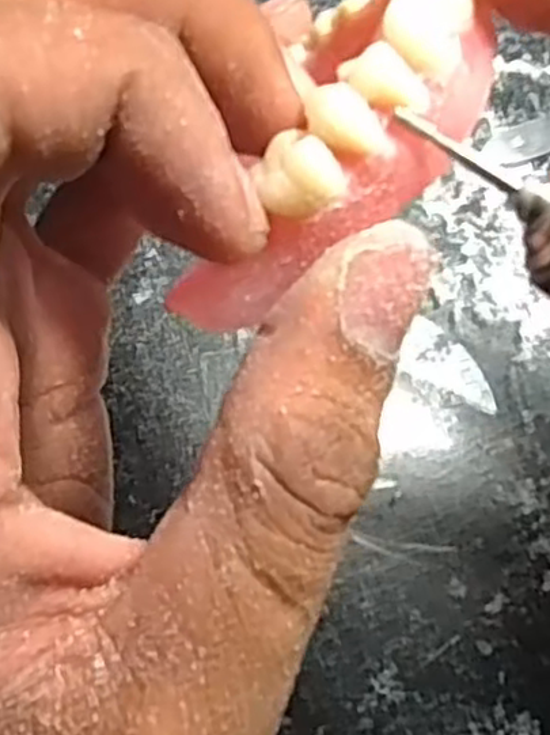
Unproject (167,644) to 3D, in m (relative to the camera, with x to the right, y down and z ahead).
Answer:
(-0.012, 0.030, 0.102)

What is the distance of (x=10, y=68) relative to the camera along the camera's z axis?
0.075 metres

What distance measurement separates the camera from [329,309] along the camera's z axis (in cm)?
10.0

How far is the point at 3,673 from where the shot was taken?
100 mm

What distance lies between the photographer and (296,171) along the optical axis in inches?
3.84

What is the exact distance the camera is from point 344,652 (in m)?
0.226

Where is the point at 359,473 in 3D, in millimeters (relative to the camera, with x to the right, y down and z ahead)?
(9, 11, 102)

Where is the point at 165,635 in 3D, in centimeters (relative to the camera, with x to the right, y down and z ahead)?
(-1.3, 2.9, 10.2)

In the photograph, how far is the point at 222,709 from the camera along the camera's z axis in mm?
102

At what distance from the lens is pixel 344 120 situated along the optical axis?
9.7 cm

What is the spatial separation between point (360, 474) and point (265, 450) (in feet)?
0.040

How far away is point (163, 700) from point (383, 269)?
0.054 metres

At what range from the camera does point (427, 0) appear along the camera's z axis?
0.097 meters

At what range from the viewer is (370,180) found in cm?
9.9
